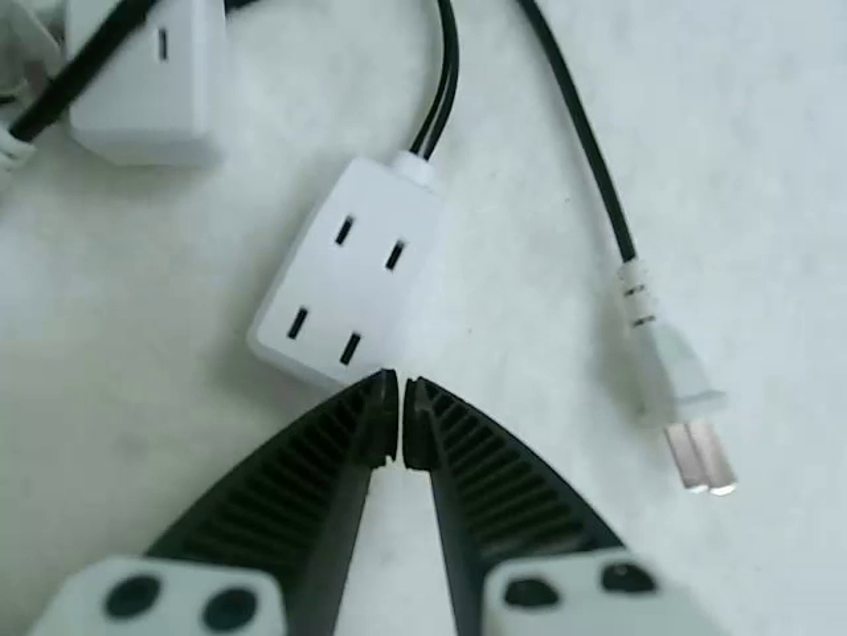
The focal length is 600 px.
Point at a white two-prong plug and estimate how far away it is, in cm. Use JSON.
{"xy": [680, 398], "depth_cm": 12.6}
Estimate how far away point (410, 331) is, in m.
0.146
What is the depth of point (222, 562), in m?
0.079
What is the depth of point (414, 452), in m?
0.118
